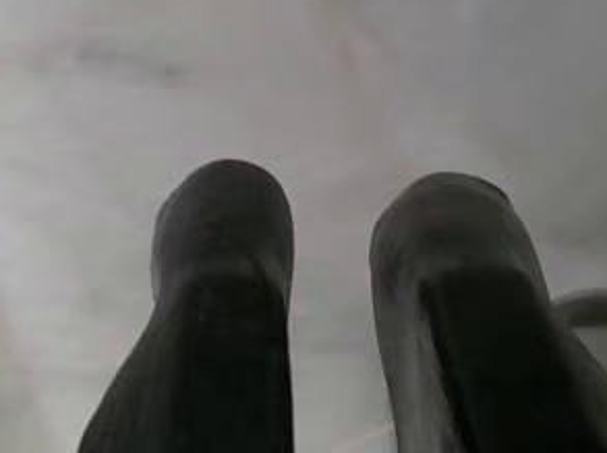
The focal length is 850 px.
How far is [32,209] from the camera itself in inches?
25.18

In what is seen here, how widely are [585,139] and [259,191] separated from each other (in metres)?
0.572

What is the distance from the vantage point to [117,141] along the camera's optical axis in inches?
24.98

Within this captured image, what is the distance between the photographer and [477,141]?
2.075 ft

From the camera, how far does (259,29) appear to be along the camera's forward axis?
62.7 cm

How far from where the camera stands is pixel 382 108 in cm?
63.1

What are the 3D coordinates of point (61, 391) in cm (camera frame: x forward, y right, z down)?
(65.2, -18.7, 12.7)

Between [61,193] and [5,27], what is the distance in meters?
0.133

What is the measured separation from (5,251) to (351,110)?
0.934 feet

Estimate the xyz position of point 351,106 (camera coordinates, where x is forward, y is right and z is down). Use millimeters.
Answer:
(631, 35, -90)

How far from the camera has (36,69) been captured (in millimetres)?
631

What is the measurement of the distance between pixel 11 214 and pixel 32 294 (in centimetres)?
6.4

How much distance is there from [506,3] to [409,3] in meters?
0.072

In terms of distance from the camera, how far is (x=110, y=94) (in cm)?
63.2

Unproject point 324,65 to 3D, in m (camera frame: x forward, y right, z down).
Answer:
(0.629, 0.015, -0.121)

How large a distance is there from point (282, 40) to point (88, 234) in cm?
20.8

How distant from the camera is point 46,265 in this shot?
0.643 metres

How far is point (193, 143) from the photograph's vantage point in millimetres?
634
